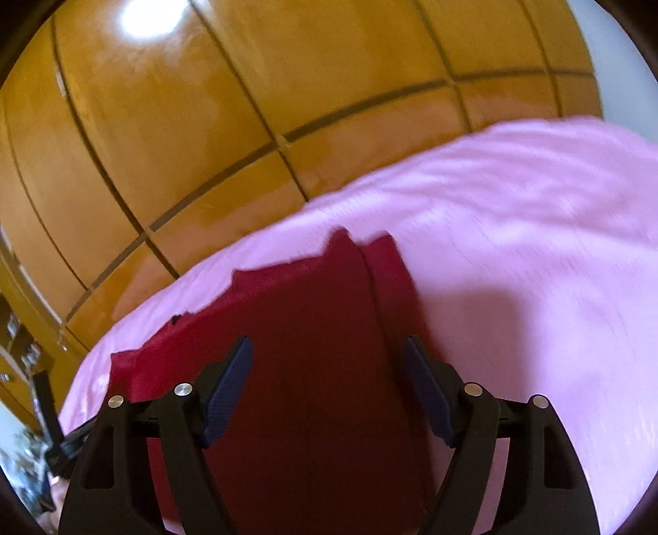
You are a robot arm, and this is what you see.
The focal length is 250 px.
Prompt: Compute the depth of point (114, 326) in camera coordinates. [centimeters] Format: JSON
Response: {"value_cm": 51.1}

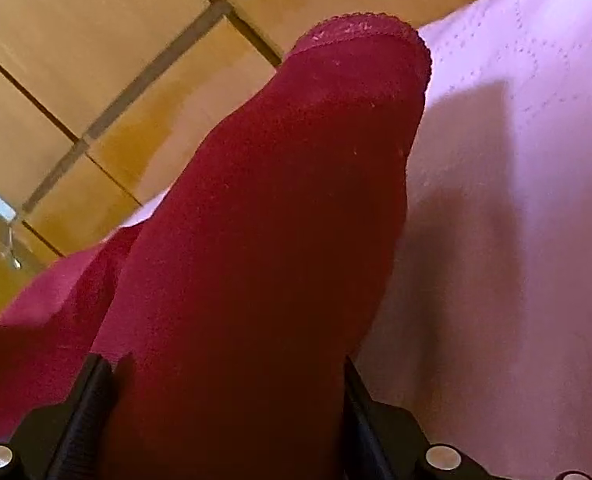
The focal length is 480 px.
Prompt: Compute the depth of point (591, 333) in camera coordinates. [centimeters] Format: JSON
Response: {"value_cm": 11.6}

